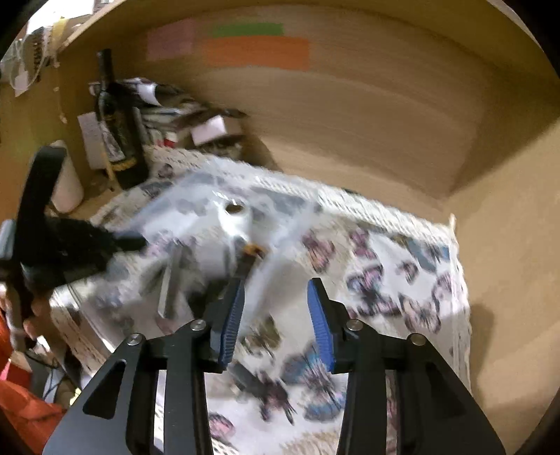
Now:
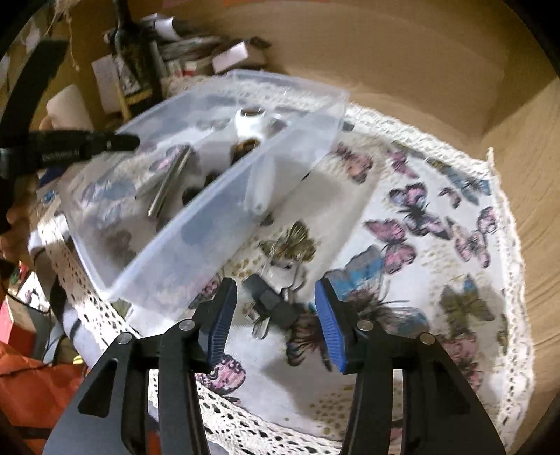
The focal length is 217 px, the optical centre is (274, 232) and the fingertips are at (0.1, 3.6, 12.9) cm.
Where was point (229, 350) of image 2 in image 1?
[219, 410]
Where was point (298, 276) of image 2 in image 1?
[268, 361]
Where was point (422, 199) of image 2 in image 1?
[378, 281]
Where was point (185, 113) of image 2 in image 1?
[170, 198]
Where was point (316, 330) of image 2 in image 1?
[282, 398]
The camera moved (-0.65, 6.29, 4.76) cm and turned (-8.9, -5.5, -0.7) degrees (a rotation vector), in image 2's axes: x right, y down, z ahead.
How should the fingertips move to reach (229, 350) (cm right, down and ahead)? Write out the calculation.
In image 1: (219, 410)
Lens distortion: too large to triangulate
Depth ≈ 12.0 cm
Right of the camera ≈ -2.9 cm
Down from the camera ≈ 7.4 cm
From the fingertips = (right, down, depth) - fingertips = (-2.9, 7.4, 12.0) - (0.1, 3.6, 12.9) = (-3.0, 3.8, -0.9) cm
Between the fingers? no
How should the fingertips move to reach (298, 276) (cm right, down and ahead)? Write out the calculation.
In image 1: (268, 361)
Lens distortion: too large to triangulate
Depth ≈ 15.2 cm
Right of the camera = (x - centre x) × depth / focal length = (298 - 274) × 15.2 / 217 = 1.7 cm
Down from the camera = (y - centre y) × depth / focal length = (276 - 232) × 15.2 / 217 = 3.1 cm
From the fingertips = (right, down, depth) - fingertips = (1.7, 3.1, 15.2) - (0.1, 3.6, 12.9) = (1.6, -0.5, 2.3) cm
Between the fingers? no
